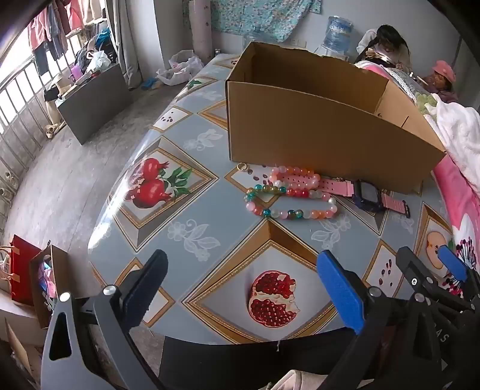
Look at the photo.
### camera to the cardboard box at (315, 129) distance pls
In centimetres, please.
16.3

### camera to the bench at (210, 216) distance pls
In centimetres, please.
19.9

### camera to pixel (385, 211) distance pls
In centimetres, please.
20.0

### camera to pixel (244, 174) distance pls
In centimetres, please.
22.6

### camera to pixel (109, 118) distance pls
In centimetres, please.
104.1

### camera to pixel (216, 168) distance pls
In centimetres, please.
23.1

